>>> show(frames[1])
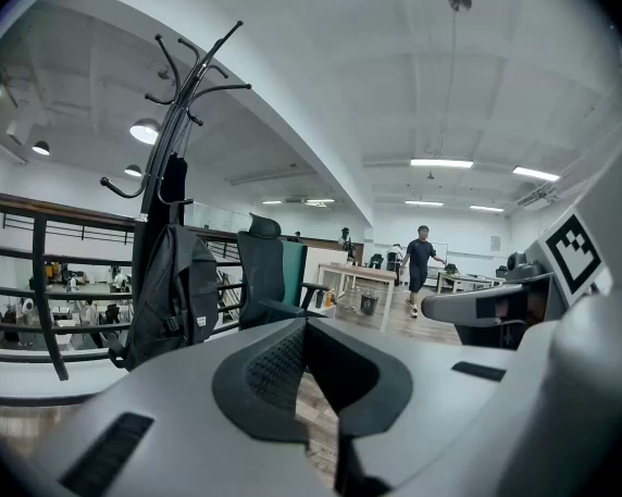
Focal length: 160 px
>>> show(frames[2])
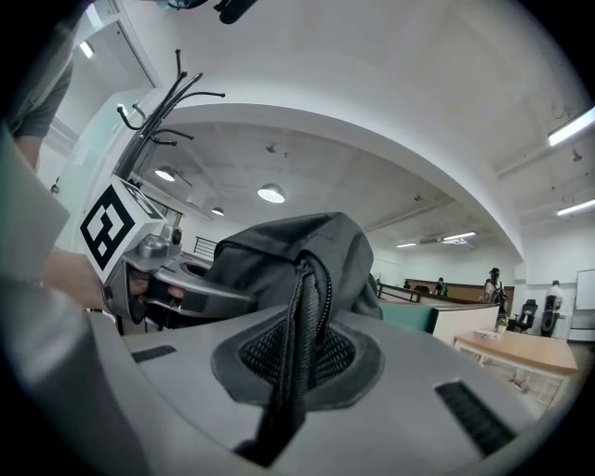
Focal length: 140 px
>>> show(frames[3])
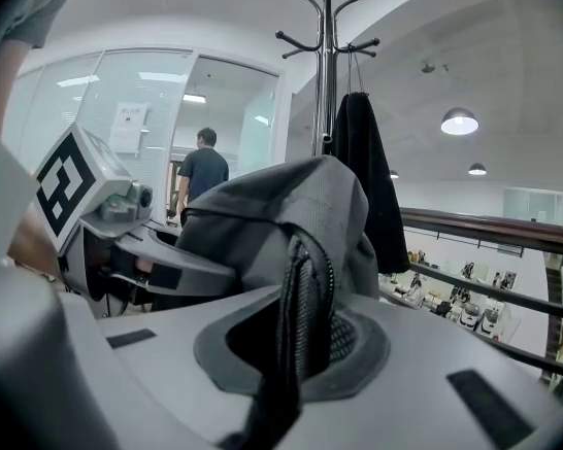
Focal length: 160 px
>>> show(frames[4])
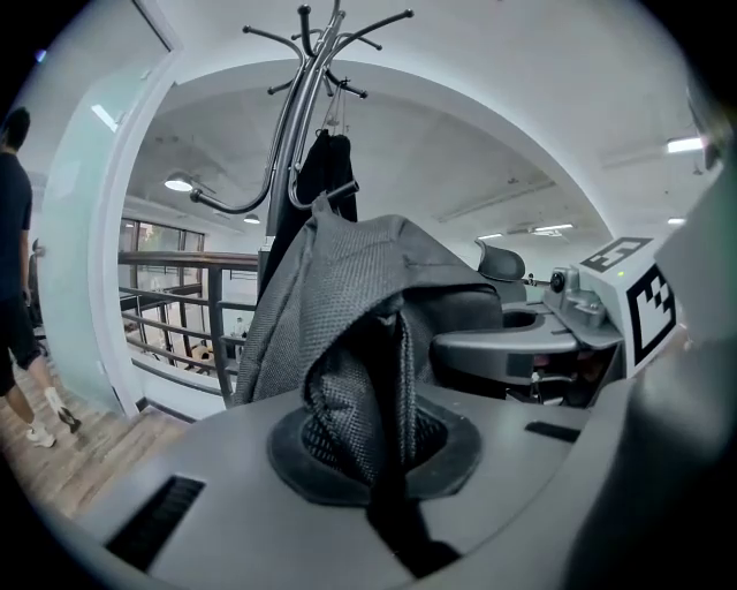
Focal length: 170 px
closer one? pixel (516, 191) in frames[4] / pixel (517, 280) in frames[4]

Pixel (517, 280) in frames[4].

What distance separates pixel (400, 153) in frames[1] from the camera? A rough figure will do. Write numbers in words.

Three hundred thirty-seven centimetres.

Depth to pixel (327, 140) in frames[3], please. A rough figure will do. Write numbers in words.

Twenty-seven centimetres.

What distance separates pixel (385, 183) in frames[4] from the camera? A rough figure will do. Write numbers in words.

Four hundred eight centimetres.

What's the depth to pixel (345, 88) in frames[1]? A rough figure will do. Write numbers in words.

One hundred ninety-one centimetres.

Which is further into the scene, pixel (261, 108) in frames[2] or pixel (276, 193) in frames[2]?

Pixel (276, 193) in frames[2].

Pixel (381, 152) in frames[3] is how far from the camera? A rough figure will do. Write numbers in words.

Twenty-one centimetres.

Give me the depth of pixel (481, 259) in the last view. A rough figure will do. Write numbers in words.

Sixty-two centimetres.

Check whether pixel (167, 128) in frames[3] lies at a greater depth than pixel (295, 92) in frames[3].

No.

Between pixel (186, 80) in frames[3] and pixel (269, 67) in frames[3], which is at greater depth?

Pixel (269, 67) in frames[3].

